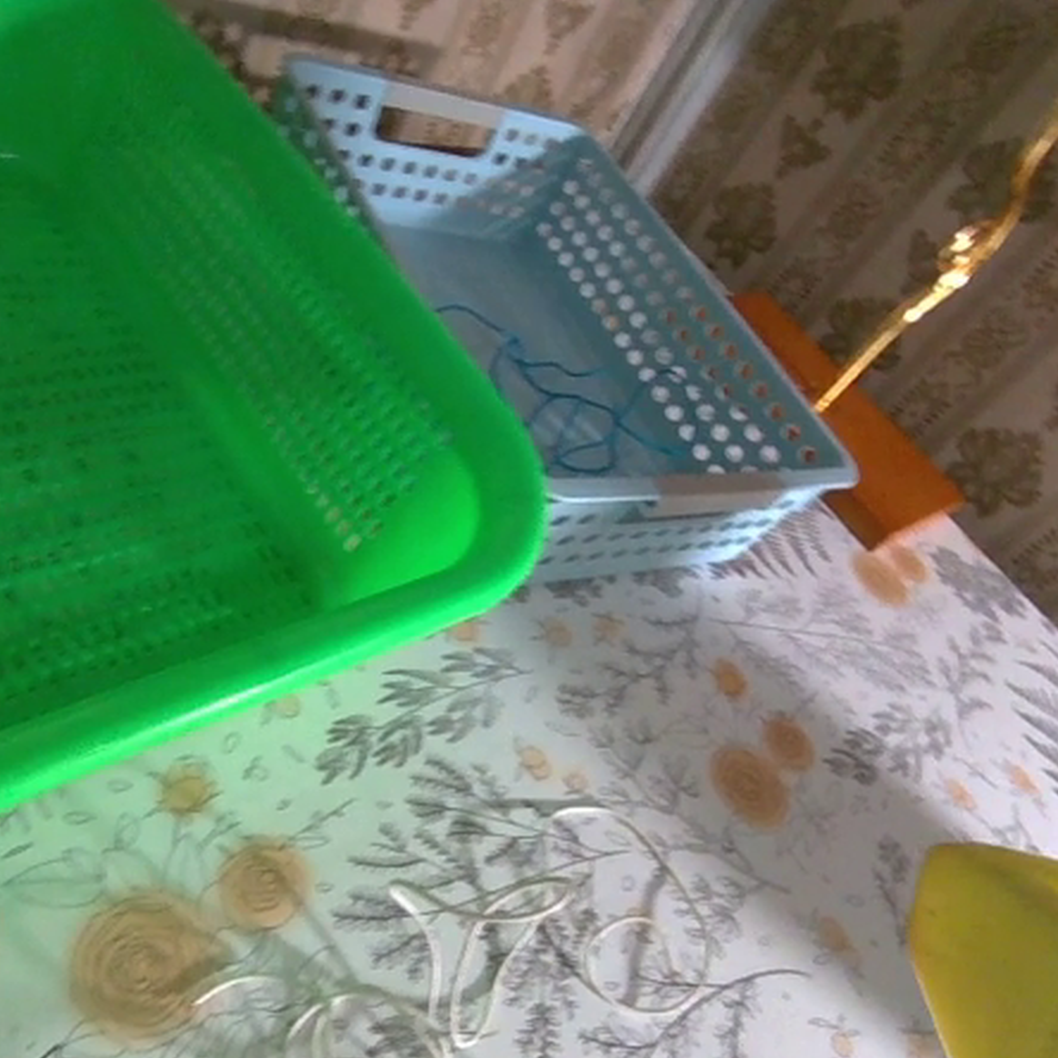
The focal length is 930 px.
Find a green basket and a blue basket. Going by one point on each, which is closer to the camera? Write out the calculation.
Green basket: at (72, 442), depth ≈ 35.6 cm
Blue basket: at (682, 442), depth ≈ 51.7 cm
Compare the depths: 35.6 < 51.7
Closer: green basket
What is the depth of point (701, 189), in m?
0.792
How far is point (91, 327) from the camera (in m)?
0.398
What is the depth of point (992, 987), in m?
0.081
